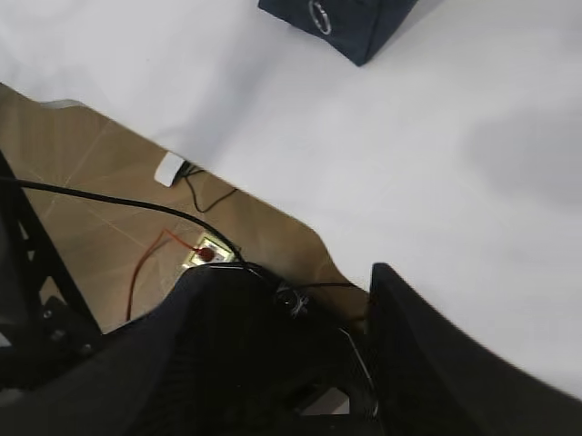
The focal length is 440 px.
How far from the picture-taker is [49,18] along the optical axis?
0.553 m

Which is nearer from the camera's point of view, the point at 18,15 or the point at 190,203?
the point at 18,15

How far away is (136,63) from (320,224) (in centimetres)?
28.4

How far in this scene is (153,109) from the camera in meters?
0.480

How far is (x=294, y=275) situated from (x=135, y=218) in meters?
0.512

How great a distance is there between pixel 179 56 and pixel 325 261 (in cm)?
73.5

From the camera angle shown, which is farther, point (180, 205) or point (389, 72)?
point (180, 205)

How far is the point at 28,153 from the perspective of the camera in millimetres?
1441

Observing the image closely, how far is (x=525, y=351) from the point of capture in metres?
0.335

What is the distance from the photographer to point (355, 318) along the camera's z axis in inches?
41.84

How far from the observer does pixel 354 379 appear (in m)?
0.965

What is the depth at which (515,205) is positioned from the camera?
1.190 feet

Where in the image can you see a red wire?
(140, 263)

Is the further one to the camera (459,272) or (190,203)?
(190,203)

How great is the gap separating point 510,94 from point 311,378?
62.2 cm

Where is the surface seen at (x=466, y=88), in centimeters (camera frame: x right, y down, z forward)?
(15.4, -10.0, 39.8)

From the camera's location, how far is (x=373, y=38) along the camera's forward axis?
0.381m

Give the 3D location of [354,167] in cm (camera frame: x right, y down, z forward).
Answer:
(5.6, -3.1, 40.5)
